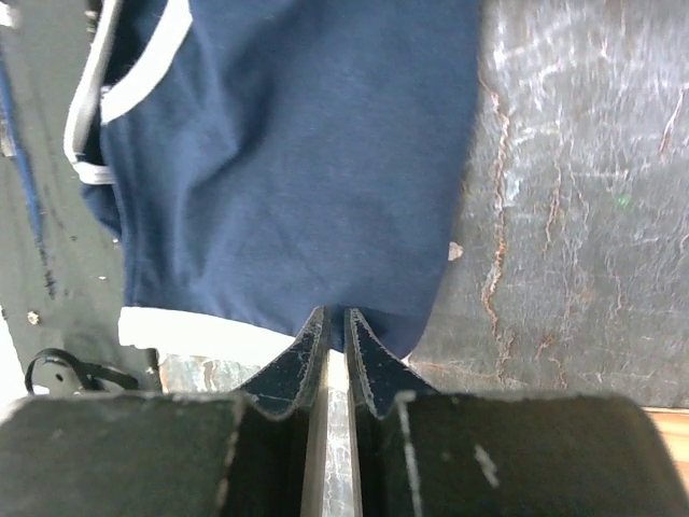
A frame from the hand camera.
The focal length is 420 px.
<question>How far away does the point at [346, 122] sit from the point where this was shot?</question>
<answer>Approx. 0.14 m.</answer>
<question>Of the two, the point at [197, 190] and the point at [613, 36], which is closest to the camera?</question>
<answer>The point at [613, 36].</answer>
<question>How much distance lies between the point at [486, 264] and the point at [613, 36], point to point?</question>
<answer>Approx. 0.08 m.</answer>
